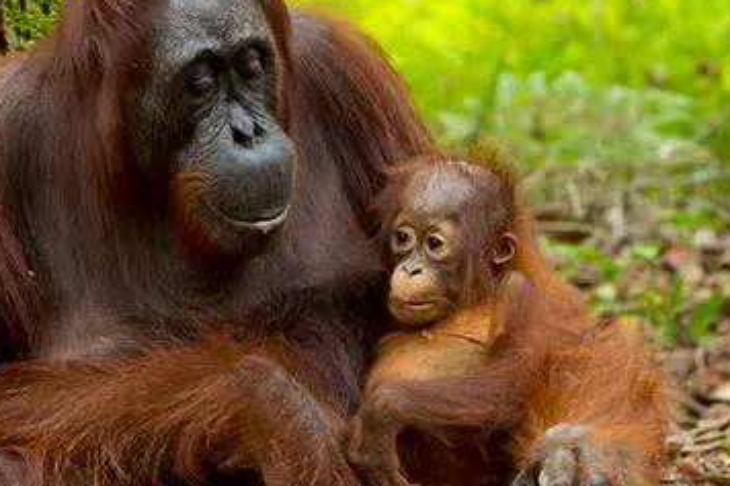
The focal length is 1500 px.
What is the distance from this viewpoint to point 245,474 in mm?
3157

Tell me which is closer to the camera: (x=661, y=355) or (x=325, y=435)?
(x=325, y=435)

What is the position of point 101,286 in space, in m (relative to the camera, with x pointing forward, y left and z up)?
(3.31, 0.58, -0.10)

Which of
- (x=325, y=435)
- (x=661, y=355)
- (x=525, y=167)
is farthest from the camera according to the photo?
(x=525, y=167)

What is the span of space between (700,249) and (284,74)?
3960 millimetres

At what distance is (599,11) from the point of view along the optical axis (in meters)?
8.08

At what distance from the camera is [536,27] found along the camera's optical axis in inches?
318

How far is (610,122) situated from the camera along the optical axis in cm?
710

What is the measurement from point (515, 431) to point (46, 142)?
1.20 m

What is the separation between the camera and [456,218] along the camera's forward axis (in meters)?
3.34

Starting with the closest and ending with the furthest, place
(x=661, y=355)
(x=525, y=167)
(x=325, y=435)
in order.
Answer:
(x=325, y=435) → (x=661, y=355) → (x=525, y=167)

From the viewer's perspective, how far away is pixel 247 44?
316 centimetres

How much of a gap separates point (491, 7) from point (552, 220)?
1381 mm

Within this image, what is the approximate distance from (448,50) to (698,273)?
194 cm

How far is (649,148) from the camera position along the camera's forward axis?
6.91 metres

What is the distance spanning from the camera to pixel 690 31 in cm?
778

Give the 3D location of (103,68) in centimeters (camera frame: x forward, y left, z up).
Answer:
(319, 56, 37)

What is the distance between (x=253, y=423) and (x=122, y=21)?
34.9 inches

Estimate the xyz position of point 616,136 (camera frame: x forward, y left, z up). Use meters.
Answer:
(7.02, -1.15, 0.49)

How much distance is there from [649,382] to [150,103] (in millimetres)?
1226

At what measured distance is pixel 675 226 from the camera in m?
7.04

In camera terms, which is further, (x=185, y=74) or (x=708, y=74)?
(x=708, y=74)

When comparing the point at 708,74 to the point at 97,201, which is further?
the point at 708,74
